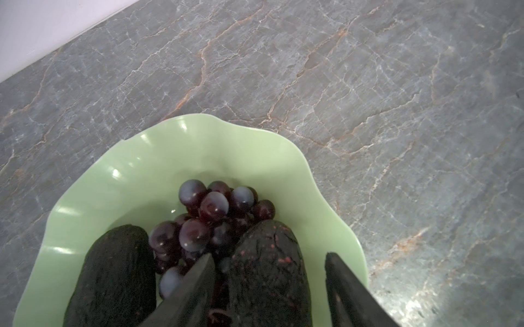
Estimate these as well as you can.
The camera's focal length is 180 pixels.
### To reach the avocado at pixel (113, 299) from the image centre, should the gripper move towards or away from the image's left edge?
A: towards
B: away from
A

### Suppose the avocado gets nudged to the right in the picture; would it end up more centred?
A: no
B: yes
B

